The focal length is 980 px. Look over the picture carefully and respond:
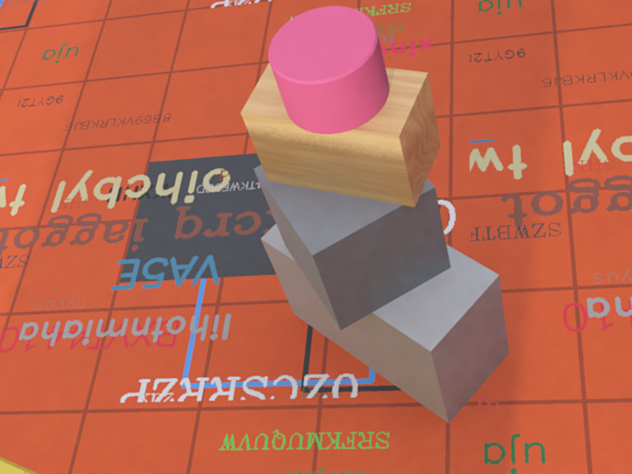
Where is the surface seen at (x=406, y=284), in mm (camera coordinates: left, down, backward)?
(-31, 17, -339)

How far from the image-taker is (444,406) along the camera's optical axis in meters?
0.358

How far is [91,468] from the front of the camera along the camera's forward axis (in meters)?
0.391

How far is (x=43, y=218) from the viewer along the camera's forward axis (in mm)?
481

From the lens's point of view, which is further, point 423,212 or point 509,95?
point 509,95

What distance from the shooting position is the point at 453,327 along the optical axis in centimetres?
33.1

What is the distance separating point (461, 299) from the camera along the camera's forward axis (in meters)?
0.336

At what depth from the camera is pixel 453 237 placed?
1.376 ft

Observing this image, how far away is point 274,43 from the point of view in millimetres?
284

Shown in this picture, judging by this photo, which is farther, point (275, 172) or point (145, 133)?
point (145, 133)

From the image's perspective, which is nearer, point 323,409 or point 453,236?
point 323,409

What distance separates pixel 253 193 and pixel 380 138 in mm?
181

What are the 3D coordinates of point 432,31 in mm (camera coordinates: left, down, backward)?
(-60, -105, -500)

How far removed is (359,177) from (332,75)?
44 mm

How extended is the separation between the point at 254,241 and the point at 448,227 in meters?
0.087

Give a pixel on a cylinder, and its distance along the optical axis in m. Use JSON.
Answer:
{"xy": [329, 69], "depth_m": 0.272}

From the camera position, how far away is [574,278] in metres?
0.394

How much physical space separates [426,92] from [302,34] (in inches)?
1.65
